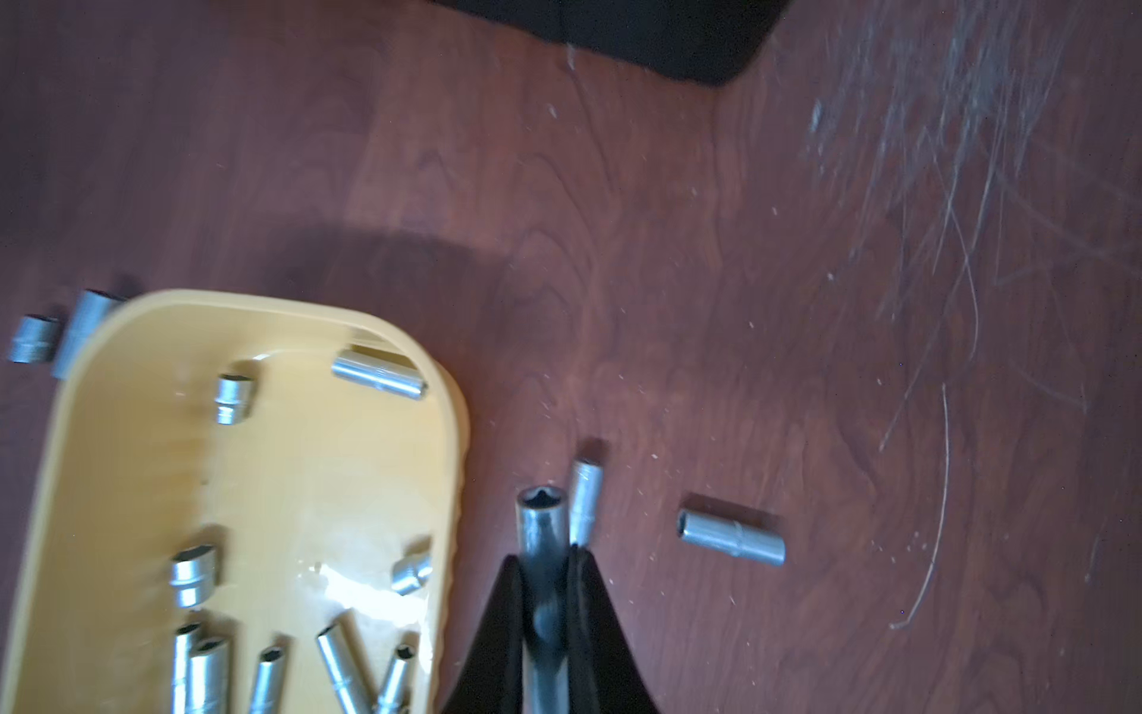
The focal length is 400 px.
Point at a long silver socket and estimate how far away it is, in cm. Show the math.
Pixel: (719, 534)
Endpoints: (677, 521), (785, 554)
Span in the image = √((785 − 677)² + (554 − 521)²) = 113 px
Real span ≈ 5.1 cm
Distance = focal length × real span / span in the image = 400 × 5.1 / 113 = 18.1 cm
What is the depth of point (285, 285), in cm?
22.5
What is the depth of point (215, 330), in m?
0.189
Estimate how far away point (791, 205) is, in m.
0.215
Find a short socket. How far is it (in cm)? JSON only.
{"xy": [196, 563], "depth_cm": 20.3}
